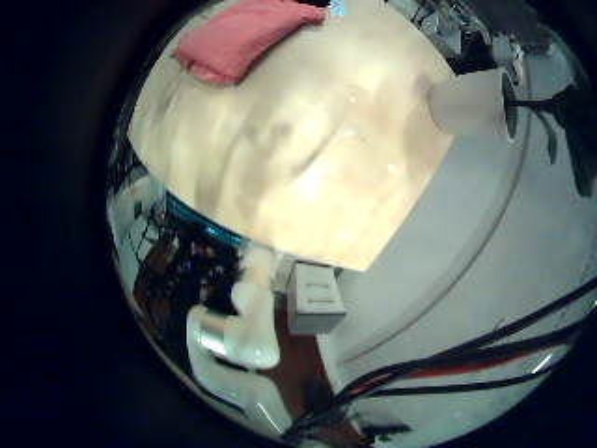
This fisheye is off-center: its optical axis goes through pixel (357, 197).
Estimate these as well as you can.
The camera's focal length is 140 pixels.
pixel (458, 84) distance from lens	22.5cm
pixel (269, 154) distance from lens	25.1cm
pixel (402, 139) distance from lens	34.0cm
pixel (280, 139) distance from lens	24.9cm
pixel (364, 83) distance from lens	25.8cm
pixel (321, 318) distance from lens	82.1cm
